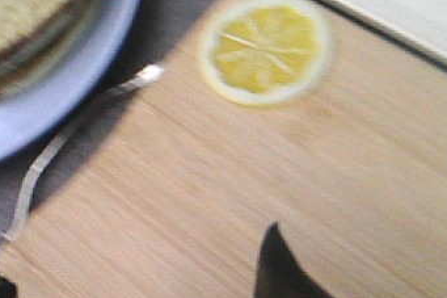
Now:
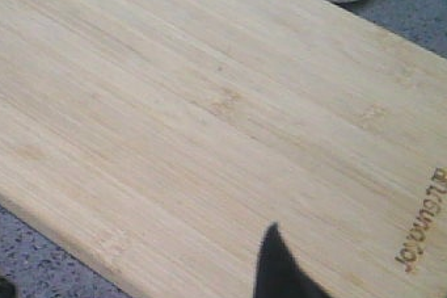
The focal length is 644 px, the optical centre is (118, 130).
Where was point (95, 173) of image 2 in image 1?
out of view
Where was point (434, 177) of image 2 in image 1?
out of view
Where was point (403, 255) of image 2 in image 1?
out of view
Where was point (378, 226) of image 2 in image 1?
out of view
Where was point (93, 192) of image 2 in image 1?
out of view
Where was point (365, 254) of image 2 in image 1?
out of view
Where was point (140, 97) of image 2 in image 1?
out of view
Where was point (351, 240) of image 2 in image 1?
out of view
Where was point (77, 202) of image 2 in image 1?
out of view
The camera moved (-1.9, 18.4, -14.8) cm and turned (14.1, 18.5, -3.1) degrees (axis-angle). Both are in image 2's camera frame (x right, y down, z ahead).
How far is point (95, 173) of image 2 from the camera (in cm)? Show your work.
Same point in image 1: out of view, so can't triangulate
Depth by eye: about 33.2 cm
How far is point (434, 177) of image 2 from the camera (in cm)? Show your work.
Same point in image 1: out of view, so can't triangulate
Depth by eye: about 35.0 cm
